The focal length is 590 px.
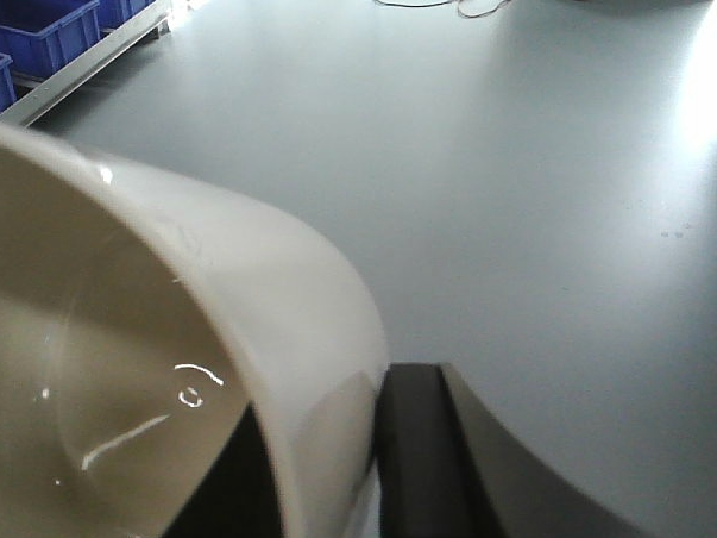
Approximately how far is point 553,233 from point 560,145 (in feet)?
1.47

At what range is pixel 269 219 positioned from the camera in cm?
12.9

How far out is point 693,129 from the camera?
1.92 metres

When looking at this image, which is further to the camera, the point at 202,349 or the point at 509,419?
the point at 509,419

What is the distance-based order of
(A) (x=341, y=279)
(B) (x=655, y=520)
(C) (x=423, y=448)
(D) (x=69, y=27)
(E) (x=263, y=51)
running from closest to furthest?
(C) (x=423, y=448), (A) (x=341, y=279), (B) (x=655, y=520), (D) (x=69, y=27), (E) (x=263, y=51)

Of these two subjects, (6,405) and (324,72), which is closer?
(6,405)

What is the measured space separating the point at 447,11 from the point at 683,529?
2426mm

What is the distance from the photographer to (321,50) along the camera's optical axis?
254.8cm

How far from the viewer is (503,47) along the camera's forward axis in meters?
2.46

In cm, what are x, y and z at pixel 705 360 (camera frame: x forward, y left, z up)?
(128.6, -75.6, -19.8)

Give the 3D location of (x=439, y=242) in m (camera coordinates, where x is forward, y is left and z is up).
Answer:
(1.610, -0.225, 0.075)

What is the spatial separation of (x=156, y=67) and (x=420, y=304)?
1.79 m

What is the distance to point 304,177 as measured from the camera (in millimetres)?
1867

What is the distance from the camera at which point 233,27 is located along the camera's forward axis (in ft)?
9.18

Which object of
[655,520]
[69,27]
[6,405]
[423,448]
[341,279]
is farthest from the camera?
[69,27]

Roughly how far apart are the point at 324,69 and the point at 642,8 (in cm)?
149.9

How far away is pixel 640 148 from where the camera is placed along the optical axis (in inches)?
73.44

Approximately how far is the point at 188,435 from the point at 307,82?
91.65 inches

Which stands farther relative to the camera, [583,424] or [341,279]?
[583,424]

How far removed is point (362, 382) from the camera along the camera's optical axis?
0.11 metres

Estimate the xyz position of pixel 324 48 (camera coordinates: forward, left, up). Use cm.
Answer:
(256.6, 15.2, 98.7)

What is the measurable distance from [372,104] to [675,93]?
1090 mm

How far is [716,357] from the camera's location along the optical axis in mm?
1289
